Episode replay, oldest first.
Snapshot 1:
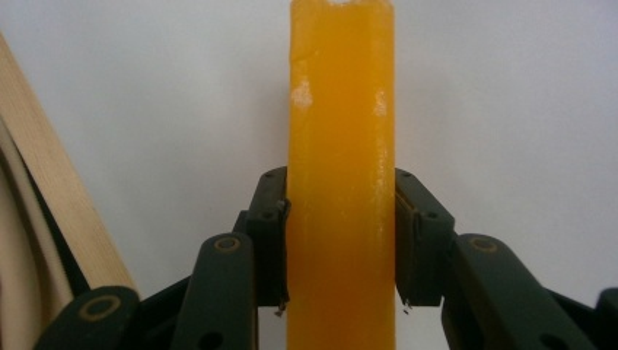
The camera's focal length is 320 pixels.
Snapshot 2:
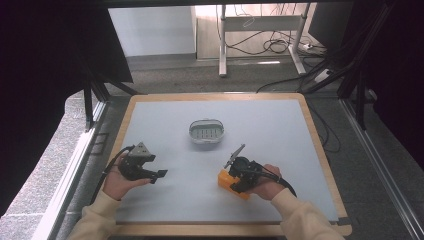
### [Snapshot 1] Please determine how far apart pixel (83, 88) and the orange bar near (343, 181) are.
14.2 cm

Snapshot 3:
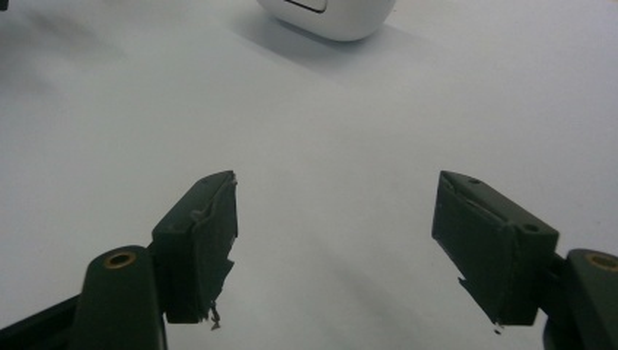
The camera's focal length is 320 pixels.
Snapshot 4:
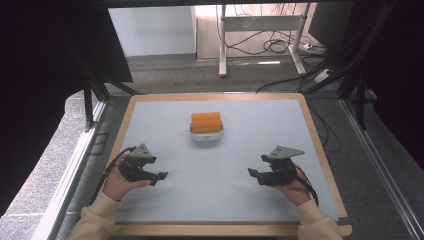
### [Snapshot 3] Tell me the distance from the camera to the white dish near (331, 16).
22.2 cm

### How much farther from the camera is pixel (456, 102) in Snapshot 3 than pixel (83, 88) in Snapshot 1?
6.7 cm

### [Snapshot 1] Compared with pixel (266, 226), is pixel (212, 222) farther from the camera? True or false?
true

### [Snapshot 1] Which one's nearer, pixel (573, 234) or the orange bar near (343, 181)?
the orange bar near (343, 181)

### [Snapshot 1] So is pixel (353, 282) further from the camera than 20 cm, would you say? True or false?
false

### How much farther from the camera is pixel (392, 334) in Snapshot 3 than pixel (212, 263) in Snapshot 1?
7.3 cm

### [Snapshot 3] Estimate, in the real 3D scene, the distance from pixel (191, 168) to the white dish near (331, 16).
14.2 cm

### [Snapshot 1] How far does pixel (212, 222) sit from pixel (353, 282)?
8.9 cm

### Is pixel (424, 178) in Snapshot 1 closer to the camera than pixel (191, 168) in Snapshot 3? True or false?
true

